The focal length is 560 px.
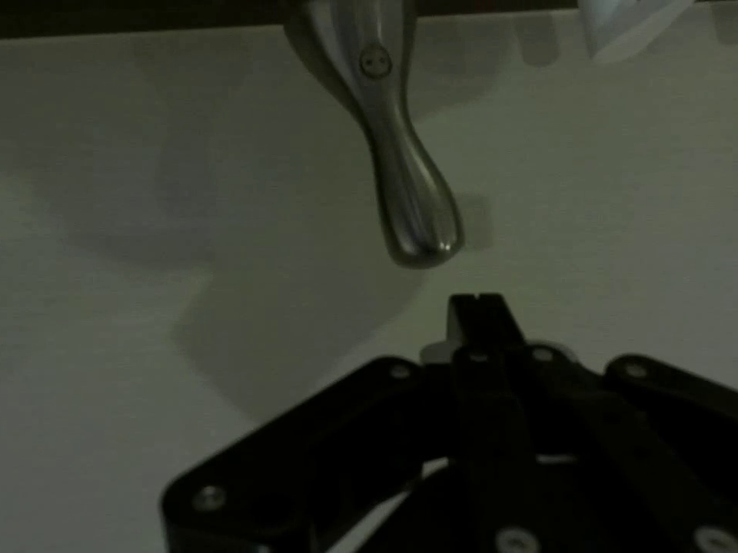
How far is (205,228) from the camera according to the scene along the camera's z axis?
0.957ft

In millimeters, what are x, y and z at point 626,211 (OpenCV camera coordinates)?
(154, -39, 335)

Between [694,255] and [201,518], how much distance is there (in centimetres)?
34.5

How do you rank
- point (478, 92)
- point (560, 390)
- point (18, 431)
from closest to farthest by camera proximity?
1. point (560, 390)
2. point (18, 431)
3. point (478, 92)

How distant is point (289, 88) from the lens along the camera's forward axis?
0.30 m

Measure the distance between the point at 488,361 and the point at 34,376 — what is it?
0.24 metres

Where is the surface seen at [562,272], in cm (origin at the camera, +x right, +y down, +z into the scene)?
(11.2, -0.2, 32.5)

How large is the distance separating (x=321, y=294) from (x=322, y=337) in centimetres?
2.3

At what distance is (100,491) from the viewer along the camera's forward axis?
0.28 meters

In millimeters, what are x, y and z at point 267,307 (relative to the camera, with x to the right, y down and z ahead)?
(-53, 16, 295)

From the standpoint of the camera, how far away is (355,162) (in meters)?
0.31

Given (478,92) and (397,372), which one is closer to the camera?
(397,372)

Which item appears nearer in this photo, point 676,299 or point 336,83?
point 336,83

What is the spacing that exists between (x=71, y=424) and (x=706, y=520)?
0.28 metres

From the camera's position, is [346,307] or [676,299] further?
[676,299]

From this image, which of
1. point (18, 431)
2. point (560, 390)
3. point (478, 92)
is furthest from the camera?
point (478, 92)

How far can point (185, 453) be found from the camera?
28.3cm

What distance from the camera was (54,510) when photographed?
0.27 meters

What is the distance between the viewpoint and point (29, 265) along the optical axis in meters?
0.28

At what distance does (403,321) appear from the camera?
30.7 centimetres

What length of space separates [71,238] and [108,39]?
4.03 inches

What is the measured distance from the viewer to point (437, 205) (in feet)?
0.58

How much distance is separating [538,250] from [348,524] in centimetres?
24.6
